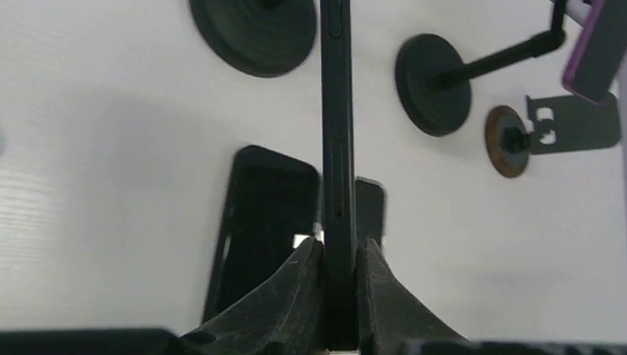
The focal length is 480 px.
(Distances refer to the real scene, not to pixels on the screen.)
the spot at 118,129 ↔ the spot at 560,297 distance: 0.58 metres
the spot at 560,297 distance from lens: 0.62 metres
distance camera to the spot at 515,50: 0.43 metres
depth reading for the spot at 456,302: 0.49 metres
